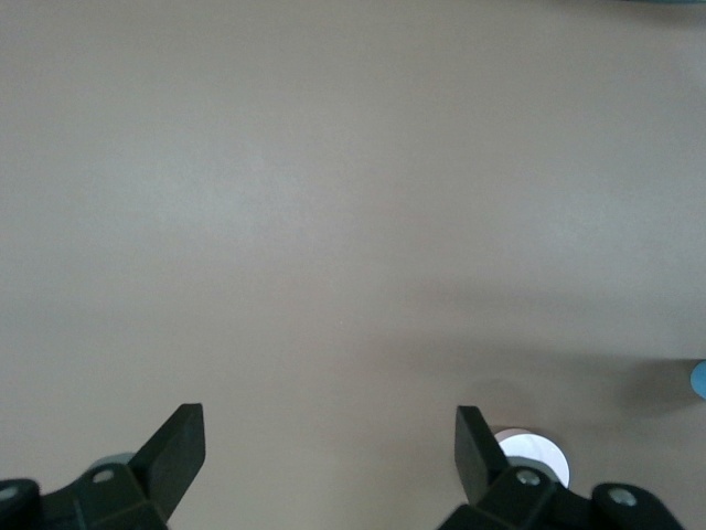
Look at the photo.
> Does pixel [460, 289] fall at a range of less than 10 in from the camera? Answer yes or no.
no
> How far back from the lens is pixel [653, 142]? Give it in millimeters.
approx. 577 mm
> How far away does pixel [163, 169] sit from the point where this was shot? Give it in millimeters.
approx. 588 mm
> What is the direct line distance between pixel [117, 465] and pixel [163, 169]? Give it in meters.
approx. 0.549 m
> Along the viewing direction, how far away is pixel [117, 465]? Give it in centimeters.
approx. 11.5 cm
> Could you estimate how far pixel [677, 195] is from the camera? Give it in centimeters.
approx. 58.2 cm
